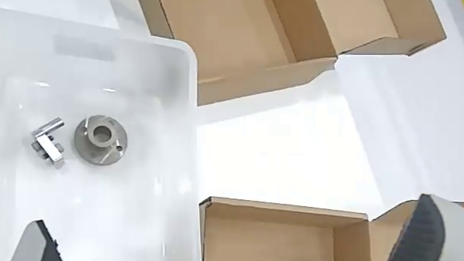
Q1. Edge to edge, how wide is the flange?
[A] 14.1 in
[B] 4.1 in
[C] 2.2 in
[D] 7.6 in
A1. C

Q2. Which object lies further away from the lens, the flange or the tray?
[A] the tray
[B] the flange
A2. B

